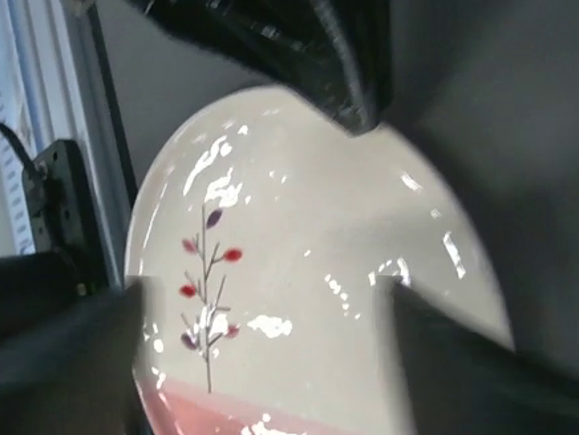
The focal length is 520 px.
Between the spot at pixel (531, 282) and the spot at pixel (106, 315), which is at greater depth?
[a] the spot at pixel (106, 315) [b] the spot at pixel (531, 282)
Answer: b
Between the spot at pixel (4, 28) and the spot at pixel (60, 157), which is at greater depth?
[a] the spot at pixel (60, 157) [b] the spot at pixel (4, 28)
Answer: b
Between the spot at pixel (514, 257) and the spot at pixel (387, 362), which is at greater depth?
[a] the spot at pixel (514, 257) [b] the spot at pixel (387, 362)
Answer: b
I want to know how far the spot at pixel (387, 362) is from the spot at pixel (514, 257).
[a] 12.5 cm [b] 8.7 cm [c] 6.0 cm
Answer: c
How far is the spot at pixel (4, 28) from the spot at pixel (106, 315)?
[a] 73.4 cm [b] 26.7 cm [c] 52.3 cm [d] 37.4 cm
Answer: d
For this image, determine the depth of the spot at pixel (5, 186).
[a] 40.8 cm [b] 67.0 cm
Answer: a
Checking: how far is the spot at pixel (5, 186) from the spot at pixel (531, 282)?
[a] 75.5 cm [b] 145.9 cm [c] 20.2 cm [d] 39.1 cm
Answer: d
